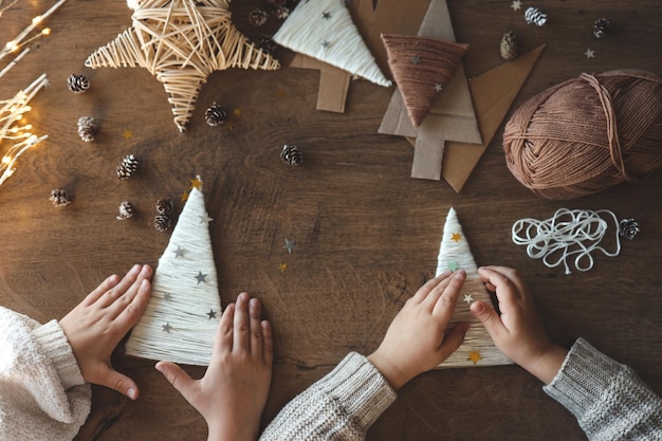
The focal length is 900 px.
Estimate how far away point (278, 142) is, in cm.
98.3
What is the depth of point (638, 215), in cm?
96.2
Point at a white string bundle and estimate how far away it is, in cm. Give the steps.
Location: (566, 237)
Opposite edges: (513, 239), (619, 235)
Size in the image = sqrt((619 - 513)^2 + (239 - 235)^2) = 106 px
Physical size ≈ 11.3 cm
Depth = focal length * physical size / size in the image = 900 * 11.3 / 106 = 95.9 cm
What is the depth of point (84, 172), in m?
0.989
